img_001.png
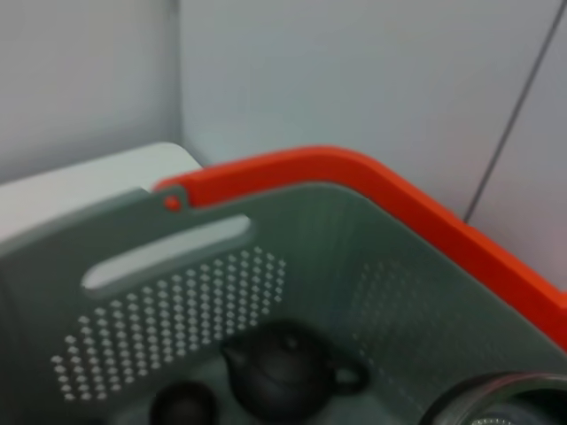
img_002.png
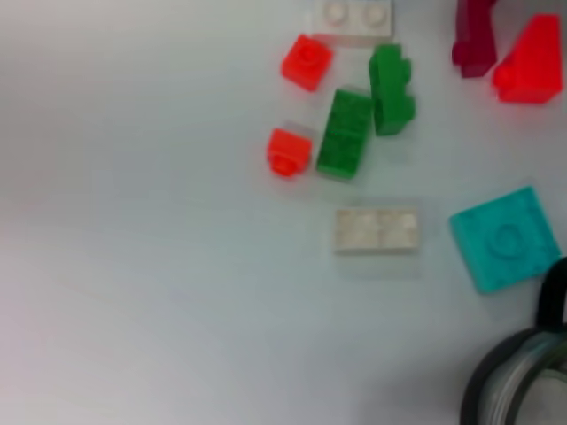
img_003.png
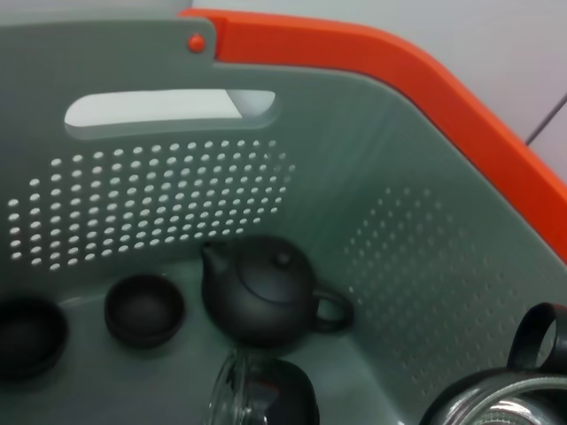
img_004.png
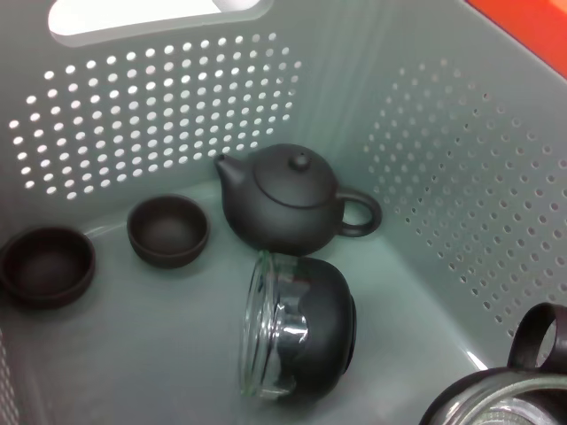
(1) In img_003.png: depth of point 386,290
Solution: ~14.1 in
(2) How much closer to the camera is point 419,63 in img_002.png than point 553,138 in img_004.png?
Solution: 1.6 in
